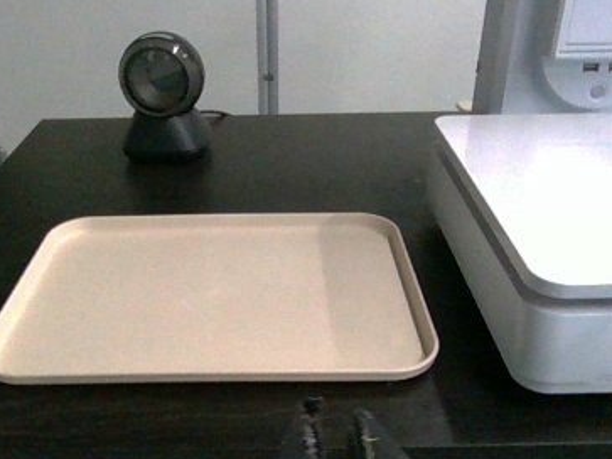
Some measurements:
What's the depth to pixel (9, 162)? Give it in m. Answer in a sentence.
The z-distance from the camera to pixel (9, 162) is 0.737 m.

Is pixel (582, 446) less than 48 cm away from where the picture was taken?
yep

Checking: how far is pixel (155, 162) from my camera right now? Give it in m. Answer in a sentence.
Seen from the camera, pixel (155, 162) lies at a depth of 0.740 m.

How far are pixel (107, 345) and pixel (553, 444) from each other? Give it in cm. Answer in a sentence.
The segment joining pixel (107, 345) and pixel (553, 444) has a length of 28.6 cm.

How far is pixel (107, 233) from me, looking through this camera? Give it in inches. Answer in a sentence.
The camera sees pixel (107, 233) at a depth of 23.4 in.

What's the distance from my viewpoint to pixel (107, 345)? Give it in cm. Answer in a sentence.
The range from the camera to pixel (107, 345) is 45.3 cm.

